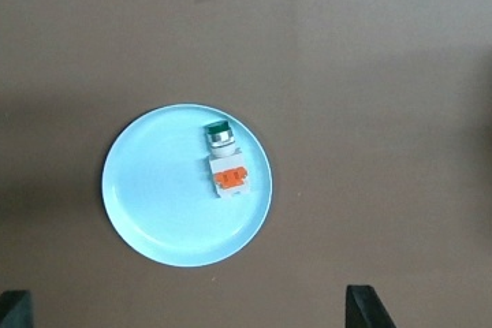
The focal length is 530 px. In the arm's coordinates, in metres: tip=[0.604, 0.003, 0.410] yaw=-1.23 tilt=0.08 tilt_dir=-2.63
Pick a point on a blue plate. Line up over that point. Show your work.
Blue plate: at (144, 198)
Going straight down, the gripper lands at: (211, 91)
Offset right in the picture ~ -0.077 m
Offset up in the picture ~ -0.118 m
Picture right, in the arm's axes = (cos(yaw), sin(yaw)) = (cos(-1.23), sin(-1.23)) = (0.334, -0.942)
Picture up, in the arm's axes = (-sin(yaw), cos(yaw)) = (0.942, 0.334)
Move = offset right * picture right + offset up * picture up = -0.077 * (0.334, -0.942) + (-0.118) * (0.942, 0.334) = (-0.137, 0.033) m
Target = tip + move = (0.604, 0.003) + (-0.137, 0.033) = (0.467, 0.036) m
Length of the move = sqrt((-0.137)**2 + 0.033**2) = 0.141 m
Lined up to begin with (within 0.02 m)? 0.141 >= 0.02, so no
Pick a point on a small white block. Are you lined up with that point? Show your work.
Small white block: at (233, 175)
Going straight down, the gripper lands at: (211, 91)
Offset right in the picture ~ 0.022 m
Offset up in the picture ~ -0.085 m
Picture right, in the arm's axes = (cos(yaw), sin(yaw)) = (cos(-1.23), sin(-1.23)) = (0.334, -0.942)
Picture up, in the arm's axes = (-sin(yaw), cos(yaw)) = (0.942, 0.334)
Move = offset right * picture right + offset up * picture up = 0.022 * (0.334, -0.942) + (-0.085) * (0.942, 0.334) = (-0.073, -0.049) m
Target = tip + move = (0.604, 0.003) + (-0.073, -0.049) = (0.531, -0.046) m
Length of the move = sqrt((-0.073)**2 + (-0.049)**2) = 0.088 m
Lined up (within 0.02 m)? 0.088 >= 0.02, so no
